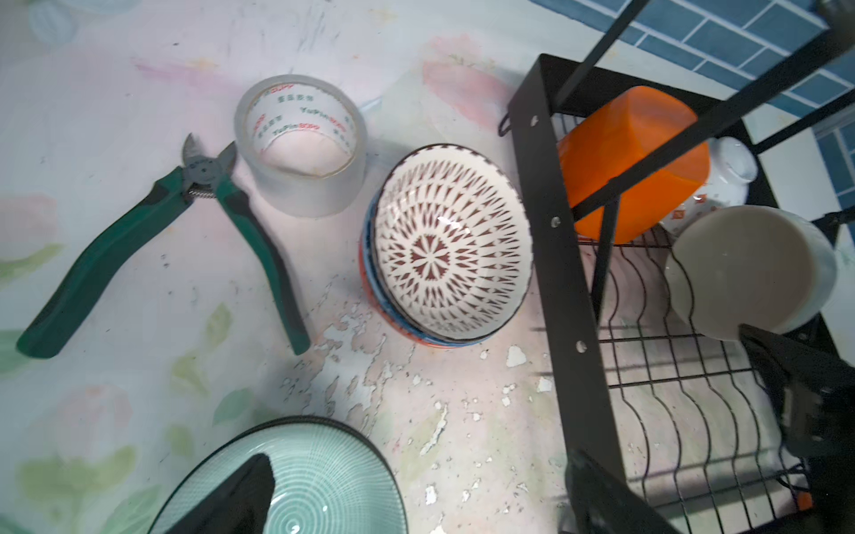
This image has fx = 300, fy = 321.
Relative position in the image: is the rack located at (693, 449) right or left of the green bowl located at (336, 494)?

right

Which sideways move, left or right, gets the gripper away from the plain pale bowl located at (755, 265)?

left

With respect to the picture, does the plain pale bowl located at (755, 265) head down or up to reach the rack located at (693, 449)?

down

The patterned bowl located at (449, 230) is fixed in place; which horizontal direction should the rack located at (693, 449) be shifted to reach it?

left

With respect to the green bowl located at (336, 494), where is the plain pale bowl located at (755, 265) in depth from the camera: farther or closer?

farther

